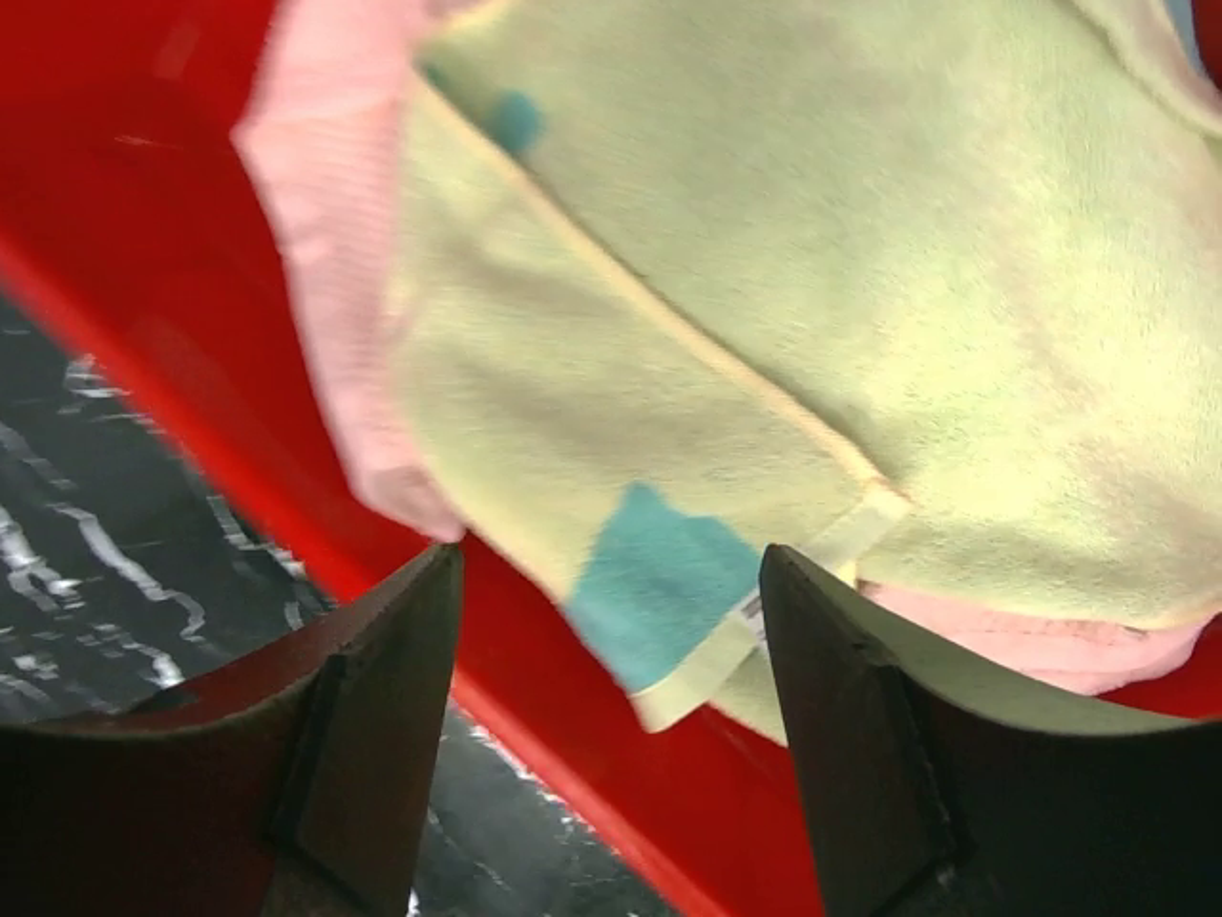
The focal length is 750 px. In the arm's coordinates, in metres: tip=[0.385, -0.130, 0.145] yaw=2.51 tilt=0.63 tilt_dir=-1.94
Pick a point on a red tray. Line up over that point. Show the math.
Red tray: at (115, 172)
Spot straight below the gripper: (660, 466)
Gap right in the picture: about -0.185 m
Gap up in the picture: about 0.088 m
Picture right, in the arm's axes = (cos(yaw), sin(yaw)) = (cos(2.51), sin(2.51)) = (-0.807, 0.590)
Picture up, in the arm's axes = (-sin(yaw), cos(yaw)) = (-0.590, -0.807)
Move = gap right * picture right + gap up * picture up = -0.185 * (-0.807, 0.590) + 0.088 * (-0.590, -0.807) = (0.097, -0.180) m
Goal = tip + move = (0.385, -0.130) + (0.097, -0.180) = (0.482, -0.310) m
Length of the move = sqrt(0.097^2 + (-0.180)^2) = 0.204 m
Lined up before the move (within 0.02 m)? 0.204 >= 0.02, so no
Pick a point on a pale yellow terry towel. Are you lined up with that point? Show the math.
Pale yellow terry towel: at (802, 249)
Spot straight below the gripper: (660, 466)
Gap right in the picture: about 0.037 m
Gap up in the picture: about 0.061 m
Picture right, in the arm's axes = (cos(yaw), sin(yaw)) = (cos(2.51), sin(2.51)) = (-0.807, 0.590)
Picture up, in the arm's axes = (-sin(yaw), cos(yaw)) = (-0.590, -0.807)
Move = gap right * picture right + gap up * picture up = 0.037 * (-0.807, 0.590) + 0.061 * (-0.590, -0.807) = (-0.066, -0.027) m
Goal = tip + move = (0.385, -0.130) + (-0.066, -0.027) = (0.319, -0.157) m
Length of the move = sqrt((-0.066)^2 + (-0.027)^2) = 0.071 m
Lined up (within 0.02 m)? 0.071 >= 0.02, so no
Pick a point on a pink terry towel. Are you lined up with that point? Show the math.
Pink terry towel: at (325, 230)
Spot straight below the gripper: (660, 466)
Gap right in the picture: about -0.122 m
Gap up in the picture: about 0.070 m
Picture right, in the arm's axes = (cos(yaw), sin(yaw)) = (cos(2.51), sin(2.51)) = (-0.807, 0.590)
Picture up, in the arm's axes = (-sin(yaw), cos(yaw)) = (-0.590, -0.807)
Move = gap right * picture right + gap up * picture up = -0.122 * (-0.807, 0.590) + 0.070 * (-0.590, -0.807) = (0.057, -0.128) m
Goal = tip + move = (0.385, -0.130) + (0.057, -0.128) = (0.442, -0.258) m
Length of the move = sqrt(0.057^2 + (-0.128)^2) = 0.140 m
Lined up (within 0.02 m)? 0.140 >= 0.02, so no
